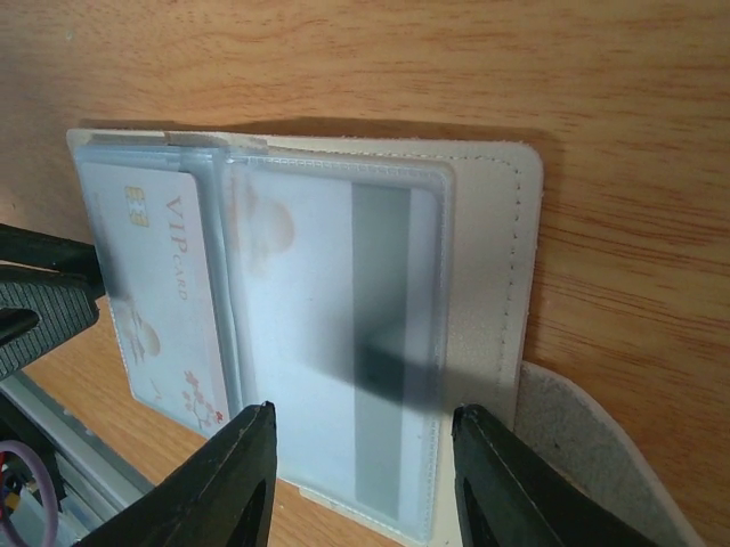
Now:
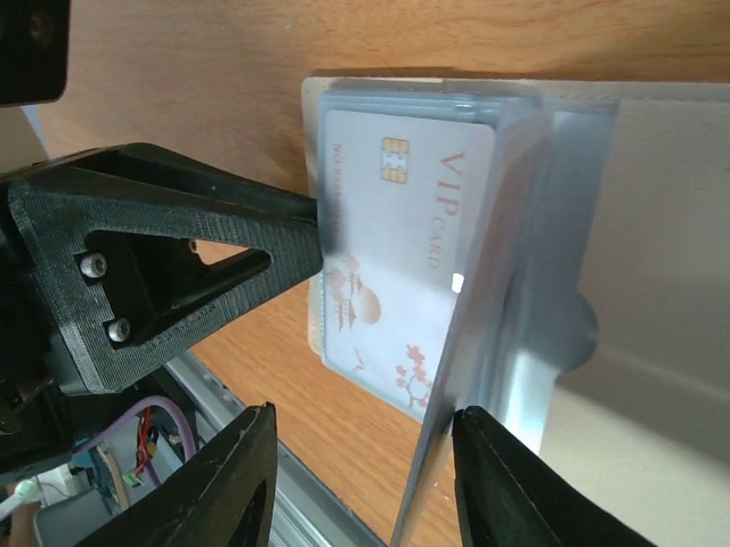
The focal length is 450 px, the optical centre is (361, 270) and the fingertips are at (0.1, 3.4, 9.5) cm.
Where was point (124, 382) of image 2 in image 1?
out of view
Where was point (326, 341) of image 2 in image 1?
[130, 376]
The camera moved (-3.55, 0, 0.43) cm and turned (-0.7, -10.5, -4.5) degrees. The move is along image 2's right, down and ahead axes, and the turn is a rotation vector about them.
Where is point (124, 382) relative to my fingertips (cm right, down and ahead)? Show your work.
Match in image 1: out of view, so can't triangulate
Depth by eye: about 13.4 cm
Right of the camera = (x - centre x) * depth / focal length = (124 - 361) * 13.4 / 450 = -7.1 cm
Down from the camera = (y - centre y) * depth / focal length = (382 - 270) * 13.4 / 450 = 3.3 cm
From the fingertips = (right, down, depth) - fingertips = (-7.1, 3.3, 13.4) - (0.1, 3.4, 9.5) = (-7.2, -0.1, 3.9) cm
Is that point where the fingertips would close? no
